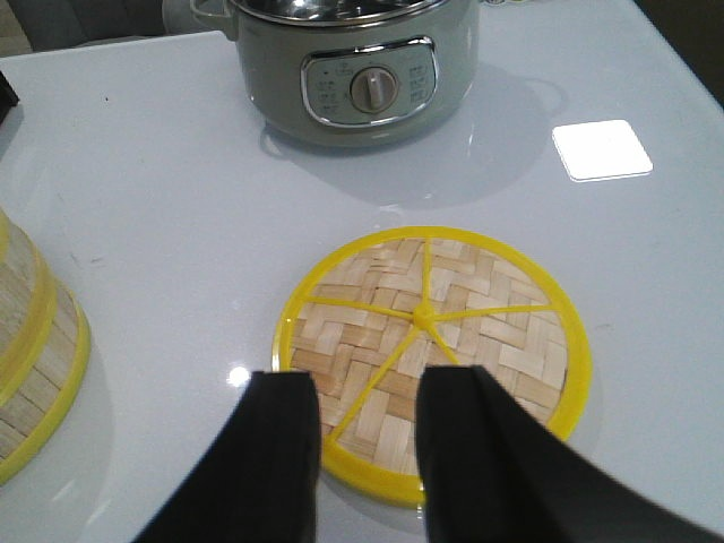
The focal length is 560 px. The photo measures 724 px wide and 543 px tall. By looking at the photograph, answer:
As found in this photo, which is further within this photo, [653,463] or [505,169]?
[505,169]

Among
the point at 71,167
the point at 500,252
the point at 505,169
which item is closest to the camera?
the point at 500,252

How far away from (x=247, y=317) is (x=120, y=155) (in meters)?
0.27

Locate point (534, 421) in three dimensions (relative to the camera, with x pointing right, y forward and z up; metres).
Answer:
(0.028, 0.089, -0.026)

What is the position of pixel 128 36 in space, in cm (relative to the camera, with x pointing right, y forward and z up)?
(-56.2, 137.5, 54.2)

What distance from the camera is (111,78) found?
0.69 metres

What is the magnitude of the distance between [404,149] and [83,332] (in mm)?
332

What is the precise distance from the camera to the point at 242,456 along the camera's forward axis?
82 millimetres

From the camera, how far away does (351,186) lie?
1.751 ft

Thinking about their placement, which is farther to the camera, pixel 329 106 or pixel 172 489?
pixel 329 106

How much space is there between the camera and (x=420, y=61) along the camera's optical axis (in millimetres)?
479

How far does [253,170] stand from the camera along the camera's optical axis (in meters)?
0.56

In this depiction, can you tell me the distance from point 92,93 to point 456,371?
695 millimetres

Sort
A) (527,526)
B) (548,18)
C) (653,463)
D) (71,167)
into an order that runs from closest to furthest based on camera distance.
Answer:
1. (527,526)
2. (653,463)
3. (71,167)
4. (548,18)

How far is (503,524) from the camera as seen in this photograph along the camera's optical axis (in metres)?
0.07

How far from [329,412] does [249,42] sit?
0.33 meters

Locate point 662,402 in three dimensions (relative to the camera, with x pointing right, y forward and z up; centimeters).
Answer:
(20.1, 37.3, -9.5)

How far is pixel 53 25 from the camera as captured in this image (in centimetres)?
131.3

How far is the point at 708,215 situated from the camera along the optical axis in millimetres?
471

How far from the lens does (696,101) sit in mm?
568

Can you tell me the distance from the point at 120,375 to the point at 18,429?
73 millimetres

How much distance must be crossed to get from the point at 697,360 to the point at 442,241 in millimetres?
196

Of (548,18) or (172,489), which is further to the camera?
(548,18)
